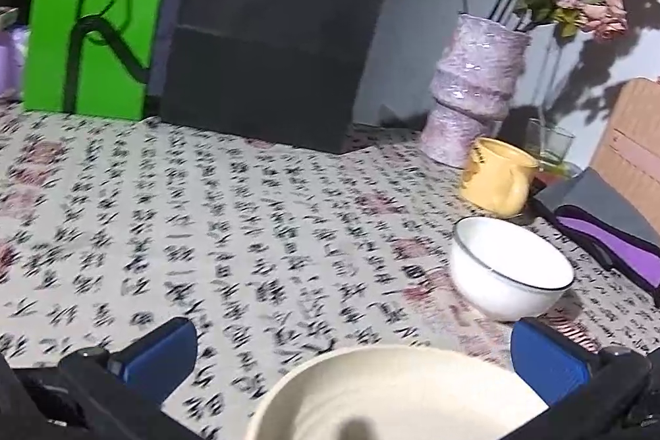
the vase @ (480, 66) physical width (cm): 13.4
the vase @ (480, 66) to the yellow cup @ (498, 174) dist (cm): 19.7
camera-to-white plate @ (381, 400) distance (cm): 28.1
